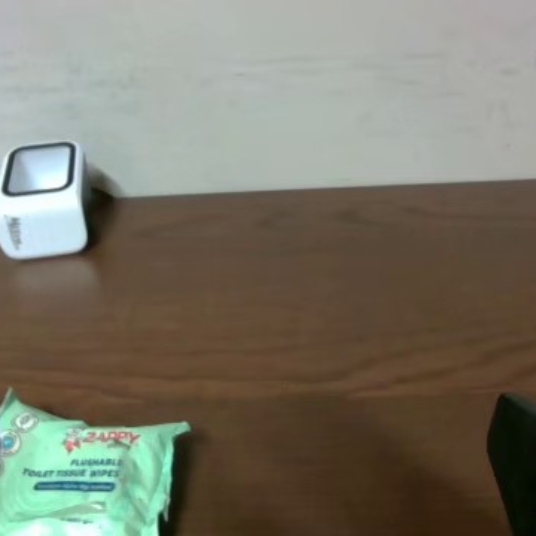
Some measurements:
Check the distance from my fingertips to the wipes pack. A rough figure will do. Don't use digits.
seven inches

Lateral shift needed to align the end effector with the scanner? A rough figure will do. Don't use digits.
eight inches to the left

How far should the end effector advance along its axis to be level with the scanner? A rough figure will do. Don't use digits.
fifteen inches

